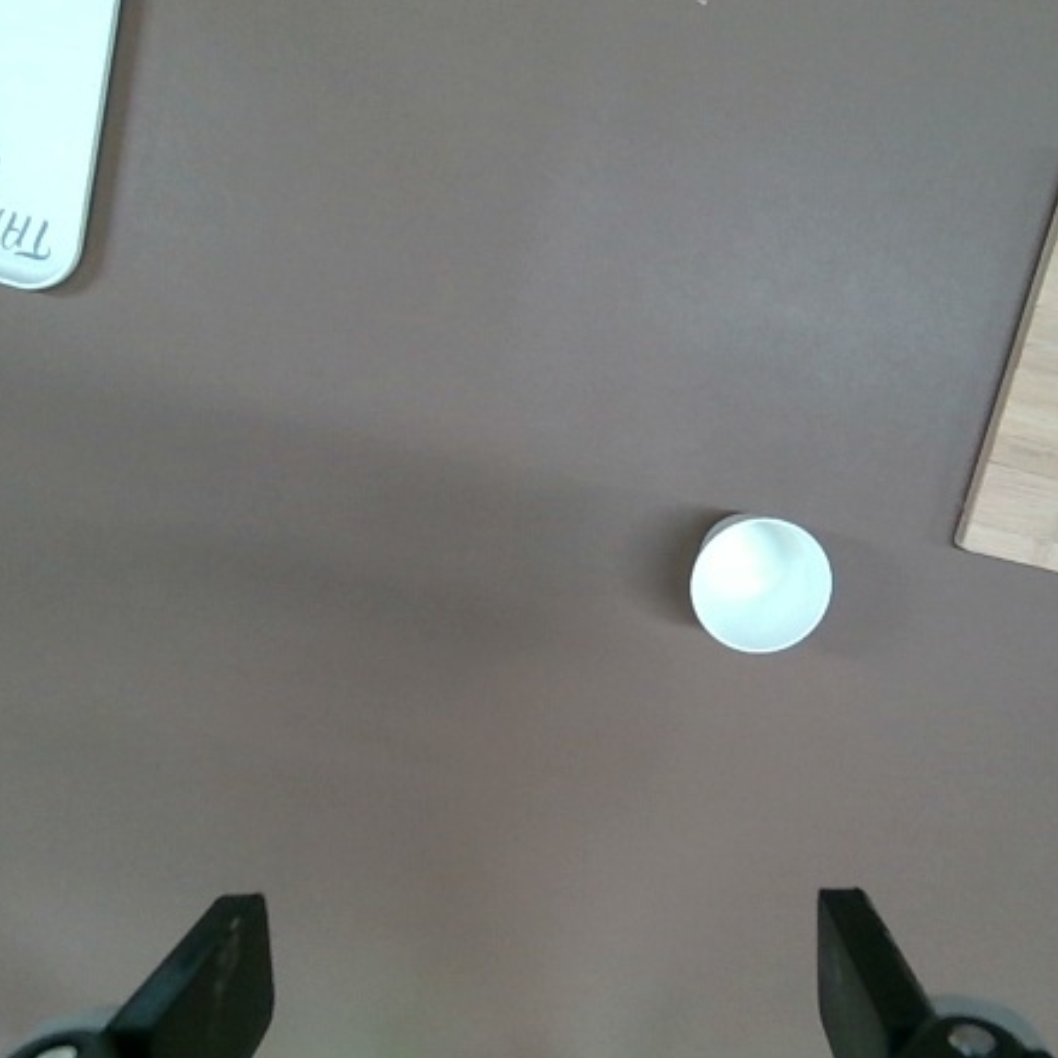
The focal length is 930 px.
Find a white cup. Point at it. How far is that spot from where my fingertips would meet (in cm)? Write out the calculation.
Where the fingertips would meet: at (542, 905), depth ≈ 16.4 cm
White cup: at (761, 580), depth ≈ 58.5 cm
Forward = object depth - fingertip depth = 58.5 - 16.4 = 42.1 cm
Right of the fingertips ≈ 11.0 cm
Down from the fingertips ≈ -5.1 cm
Distance = sqrt(forward^2 + right^2 + down^2) = sqrt(42.1^2 + 11.0^2 + (-5.1)^2) = 43.8 cm
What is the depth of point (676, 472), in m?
0.582
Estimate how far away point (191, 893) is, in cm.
65.7
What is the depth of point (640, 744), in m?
0.620
